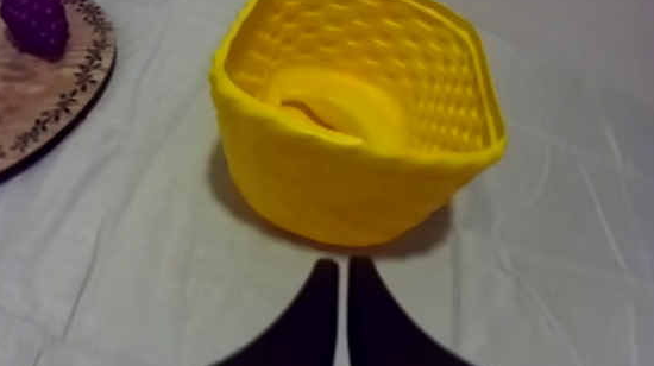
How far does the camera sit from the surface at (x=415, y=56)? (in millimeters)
402
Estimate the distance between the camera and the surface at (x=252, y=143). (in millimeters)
243
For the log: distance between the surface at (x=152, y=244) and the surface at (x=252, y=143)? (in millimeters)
100
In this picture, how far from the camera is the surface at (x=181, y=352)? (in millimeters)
239
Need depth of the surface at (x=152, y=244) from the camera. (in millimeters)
278
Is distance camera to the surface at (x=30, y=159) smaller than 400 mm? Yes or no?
yes
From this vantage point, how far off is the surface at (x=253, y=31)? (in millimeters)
324
